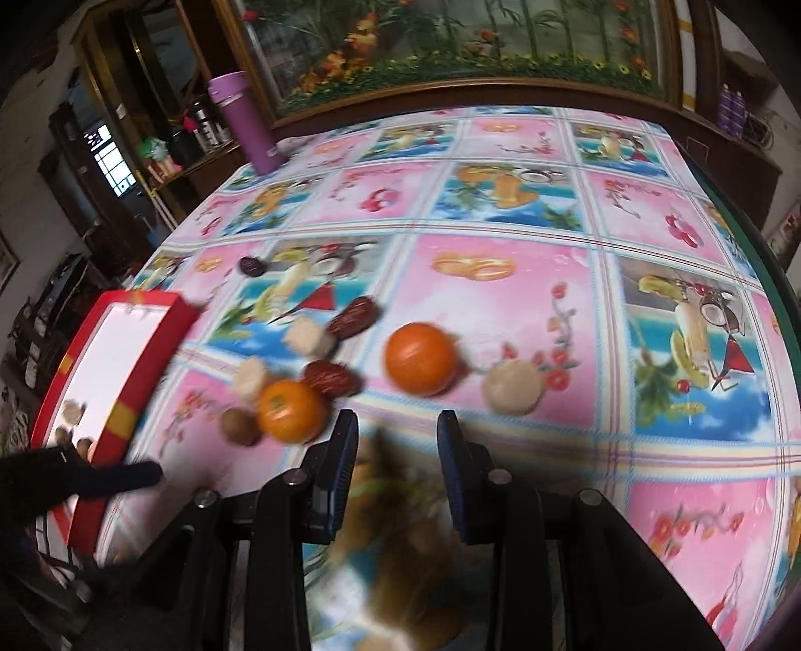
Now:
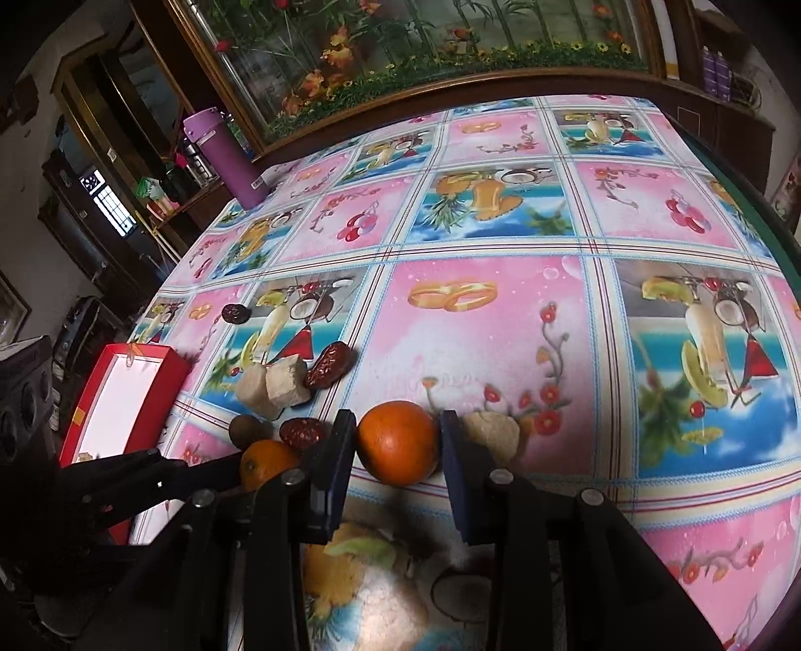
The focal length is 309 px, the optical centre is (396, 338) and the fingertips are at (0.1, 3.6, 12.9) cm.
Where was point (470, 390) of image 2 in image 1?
[489, 347]
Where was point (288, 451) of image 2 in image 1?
[312, 392]
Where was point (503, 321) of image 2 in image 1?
[519, 293]
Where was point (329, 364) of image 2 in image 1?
[356, 314]
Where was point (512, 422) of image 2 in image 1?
[531, 372]
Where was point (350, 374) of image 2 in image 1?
[375, 326]
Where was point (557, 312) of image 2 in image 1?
[567, 291]
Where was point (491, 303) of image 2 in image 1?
[509, 277]
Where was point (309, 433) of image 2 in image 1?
[334, 375]
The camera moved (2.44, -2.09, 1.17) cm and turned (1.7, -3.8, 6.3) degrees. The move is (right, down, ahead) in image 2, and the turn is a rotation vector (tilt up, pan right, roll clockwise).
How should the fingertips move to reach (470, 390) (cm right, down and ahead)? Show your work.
Match in image 1: (489, 347)
Lens distortion: small
With the camera's turn undone = (489, 347) rotated by (-1.7, 3.8, -6.3) degrees = (513, 345)
Shift in y = 345 - 390 = -45 px
Pixels from centre = 345 - 338 = 7 px
Depth = (focal length * move down - pixels from centre * move ahead) / shift = (309 * (-2.09) - 7 * 1.17) / (-45) = (-645.81 - 8.19) / (-45) = -654 / (-45) = 14.5 cm
Right of the camera = (x - centre x) * depth / focal length = (470 - 396) * 14.5 / 309 = 3.5 cm
Down from the camera = (y - centre y) * depth / focal length = (390 - 338) * 14.5 / 309 = 2.4 cm
From the fingertips = (right, down, depth) - fingertips = (3.5, 2.4, 14.5) - (0.1, 3.6, 12.9) = (3.4, -1.2, 1.6) cm
Between the fingers? no
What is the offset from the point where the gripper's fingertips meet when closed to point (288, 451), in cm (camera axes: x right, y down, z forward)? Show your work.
Match in image 1: (312, 392)
Lens distortion: too large to triangulate
Depth by eye ≈ 13.2 cm
Right of the camera ≈ -5.1 cm
Down from the camera ≈ 5.3 cm
From the fingertips = (right, down, depth) - fingertips = (-5.1, 5.3, 13.2) - (0.1, 3.6, 12.9) = (-5.2, 1.7, 0.3) cm
Between the fingers? no
